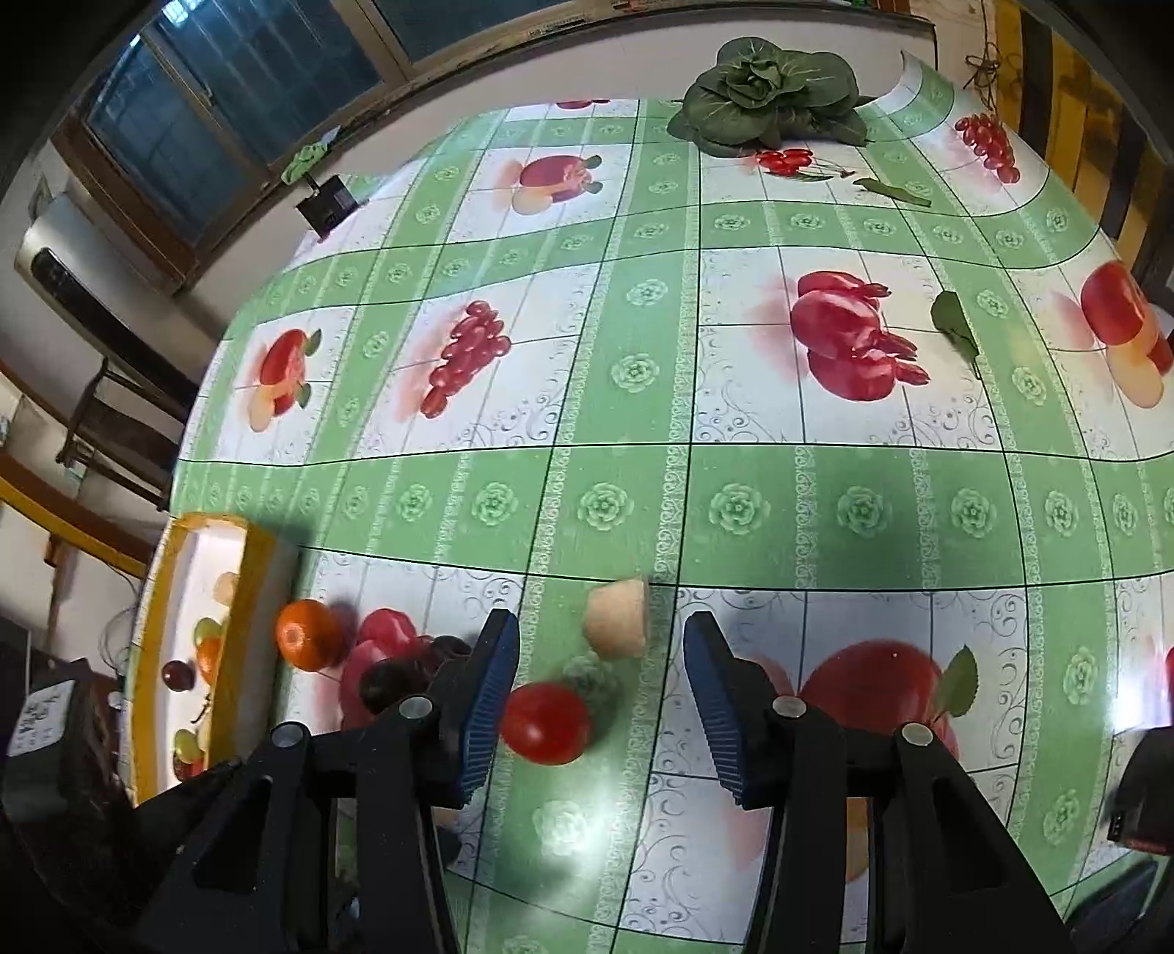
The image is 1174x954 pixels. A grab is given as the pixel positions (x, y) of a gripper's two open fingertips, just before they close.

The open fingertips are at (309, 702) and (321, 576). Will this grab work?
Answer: Yes

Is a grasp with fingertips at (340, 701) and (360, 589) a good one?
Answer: No

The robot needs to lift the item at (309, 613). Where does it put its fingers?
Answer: [[316, 691], [333, 586]]

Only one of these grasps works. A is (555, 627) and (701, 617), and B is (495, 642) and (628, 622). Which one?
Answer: A

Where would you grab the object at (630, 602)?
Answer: [[567, 626], [687, 622]]

